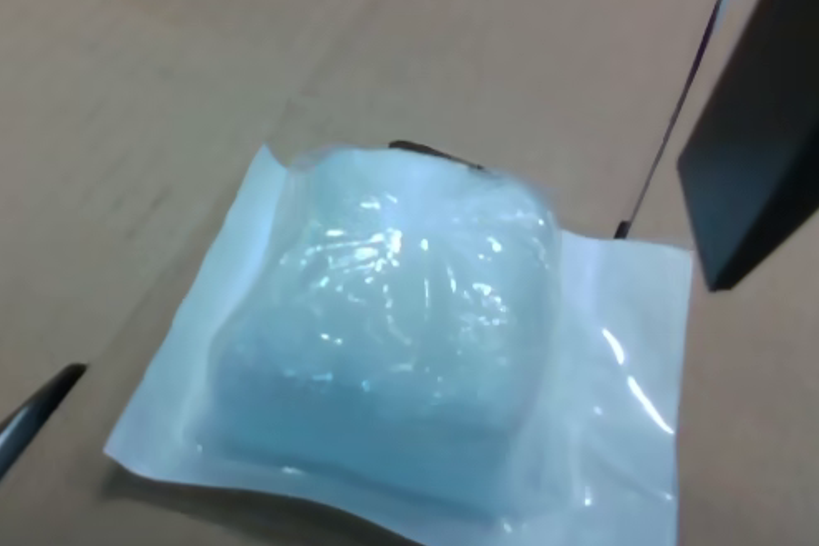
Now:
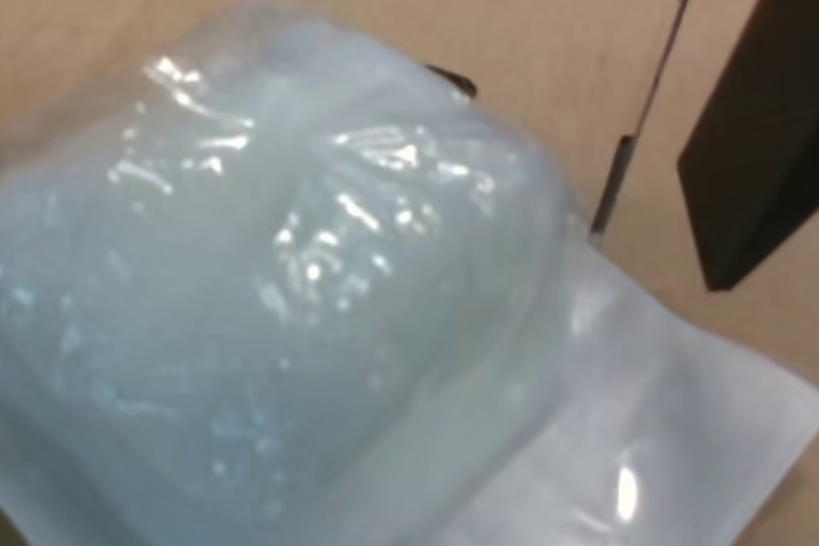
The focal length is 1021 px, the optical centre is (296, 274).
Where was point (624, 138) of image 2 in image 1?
[622, 223]
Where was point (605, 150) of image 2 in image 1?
[608, 232]
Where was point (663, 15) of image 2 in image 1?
[658, 128]
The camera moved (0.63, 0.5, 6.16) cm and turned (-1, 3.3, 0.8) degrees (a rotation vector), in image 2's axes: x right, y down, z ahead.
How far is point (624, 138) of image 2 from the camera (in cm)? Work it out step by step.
Same point in image 1: (622, 223)
Lens distortion: small
With the camera's turn undone = (622, 223) rotated by (1, -3.3, -0.8) degrees = (558, 202)
Disparity in x = 558 - 624 = -66 px
Pixels from centre = 558 - 296 = 262 px
Depth = (focal length × move right - pixels from centre × move ahead) / disparity = (1021 × 0.63 - 262 × 6.16) / (-66) = (643.23 - 1613.92) / (-66) = -970.69 / (-66) = 14.7 cm
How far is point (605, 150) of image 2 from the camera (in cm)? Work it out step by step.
Same point in image 1: (608, 232)
Lens distortion: small
With the camera's turn undone = (608, 232) rotated by (1, -3.3, -0.8) degrees = (544, 211)
Disparity in x = 544 - 605 = -61 px
Pixels from centre = 544 - 296 = 248 px
Depth = (focal length × move right - pixels from centre × move ahead) / disparity = (1021 × 0.63 - 248 × 6.16) / (-61) = (643.23 - 1527.68) / (-61) = -884.45 / (-61) = 14.5 cm
